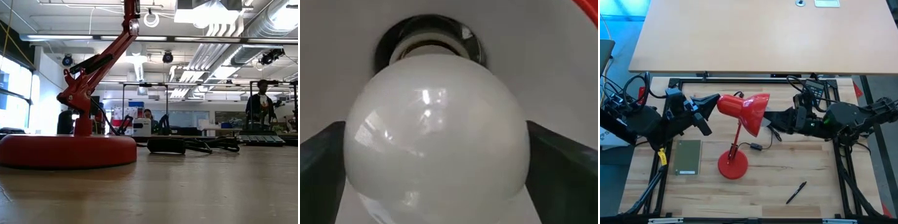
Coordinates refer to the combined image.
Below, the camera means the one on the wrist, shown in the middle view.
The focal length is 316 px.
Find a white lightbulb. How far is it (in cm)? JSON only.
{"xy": [433, 143], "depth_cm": 8.5}
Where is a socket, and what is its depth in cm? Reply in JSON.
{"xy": [428, 43], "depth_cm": 12.7}
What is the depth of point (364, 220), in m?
0.133
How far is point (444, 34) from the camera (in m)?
0.124
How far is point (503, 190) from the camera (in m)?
0.088
